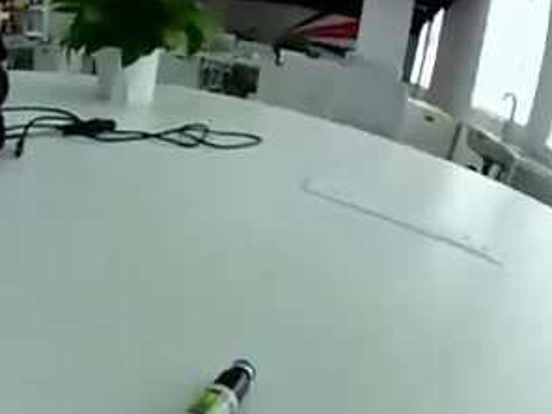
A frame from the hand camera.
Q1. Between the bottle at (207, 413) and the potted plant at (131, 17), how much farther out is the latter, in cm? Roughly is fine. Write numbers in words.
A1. Fifty-three centimetres.

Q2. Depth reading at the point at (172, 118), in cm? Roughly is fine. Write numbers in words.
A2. Seventy-four centimetres.

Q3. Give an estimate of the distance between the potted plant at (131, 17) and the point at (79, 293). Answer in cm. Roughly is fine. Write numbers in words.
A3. Sixty-six centimetres.

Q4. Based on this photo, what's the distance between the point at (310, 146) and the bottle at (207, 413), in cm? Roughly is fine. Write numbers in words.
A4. Sixty-two centimetres.

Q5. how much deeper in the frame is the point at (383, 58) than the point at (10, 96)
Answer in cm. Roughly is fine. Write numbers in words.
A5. Four hundred eighteen centimetres.

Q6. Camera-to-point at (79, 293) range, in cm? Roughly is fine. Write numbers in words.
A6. Twenty-four centimetres.

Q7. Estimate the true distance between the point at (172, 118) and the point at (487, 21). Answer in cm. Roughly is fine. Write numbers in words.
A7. Four hundred twelve centimetres.

